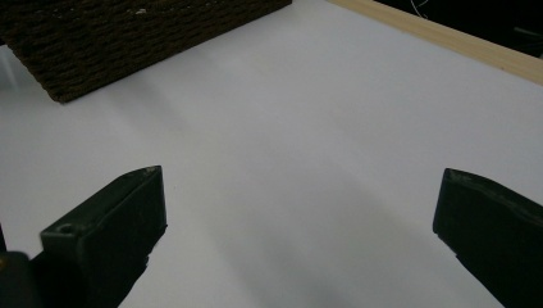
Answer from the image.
Distance from camera to the surface at x=341, y=84: does it exceed 40 centimeters? Write 1 for yes and 0 for no.
0
I'd like to know the distance between the surface at x=39, y=231 and the surface at x=304, y=211.
22.3 centimeters
From the camera, how far is the surface at x=246, y=78?
34.4 centimeters
Is the surface at x=217, y=250 or is the surface at x=124, y=247 the farther one from the camera?
the surface at x=217, y=250
For this image, determine the depth of the surface at x=39, y=231.
23.2 centimeters
Looking at this photo, what's the depth of the surface at x=304, y=211?
23.0 centimeters
Checking: how far is the surface at x=272, y=230 from my camera right now?
22.1 centimeters
